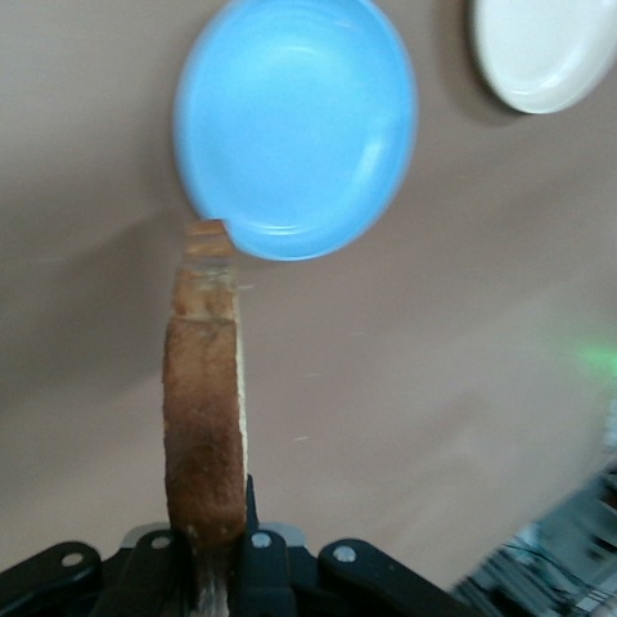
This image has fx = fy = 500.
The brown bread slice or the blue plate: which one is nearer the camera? The brown bread slice sits closer.
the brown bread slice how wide About 1.9 centimetres.
